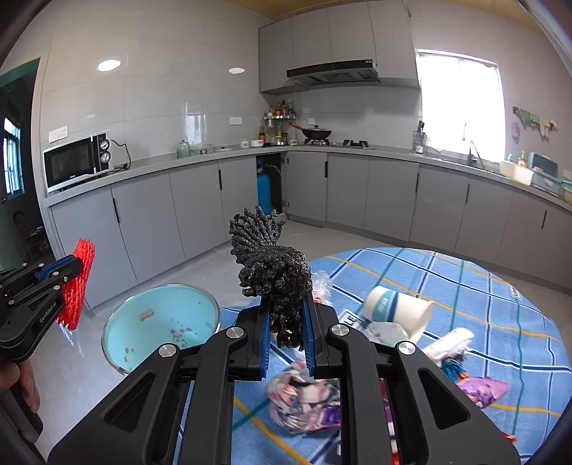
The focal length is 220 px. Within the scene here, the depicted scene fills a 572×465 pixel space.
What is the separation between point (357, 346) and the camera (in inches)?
2.62

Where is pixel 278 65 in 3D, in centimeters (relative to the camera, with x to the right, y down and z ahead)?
(-4.9, -193.4, 198.0)

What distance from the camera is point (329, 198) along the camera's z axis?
79.18 inches

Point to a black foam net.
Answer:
[272, 264]

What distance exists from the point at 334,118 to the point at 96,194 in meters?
2.356

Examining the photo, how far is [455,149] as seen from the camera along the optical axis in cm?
155.4

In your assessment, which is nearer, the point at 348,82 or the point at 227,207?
the point at 227,207

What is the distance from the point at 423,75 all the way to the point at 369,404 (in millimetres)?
2591

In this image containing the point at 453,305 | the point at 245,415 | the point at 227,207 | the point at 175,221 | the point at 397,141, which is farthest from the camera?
the point at 397,141

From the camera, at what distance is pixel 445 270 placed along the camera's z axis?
1.228 ft

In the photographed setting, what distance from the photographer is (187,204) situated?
54.50 inches

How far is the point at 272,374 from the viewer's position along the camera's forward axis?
0.698 feet

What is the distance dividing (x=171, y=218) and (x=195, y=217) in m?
0.198

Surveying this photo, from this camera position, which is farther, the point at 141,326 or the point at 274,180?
the point at 274,180

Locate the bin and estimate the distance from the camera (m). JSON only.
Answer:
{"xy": [157, 325], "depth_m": 0.394}

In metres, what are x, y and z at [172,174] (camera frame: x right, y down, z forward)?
(-0.697, -0.378, 1.235)

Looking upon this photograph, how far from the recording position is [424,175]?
55.60 inches

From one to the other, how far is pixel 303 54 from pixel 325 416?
2641 mm

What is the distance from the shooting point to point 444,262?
1.313 ft

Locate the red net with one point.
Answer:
(77, 282)
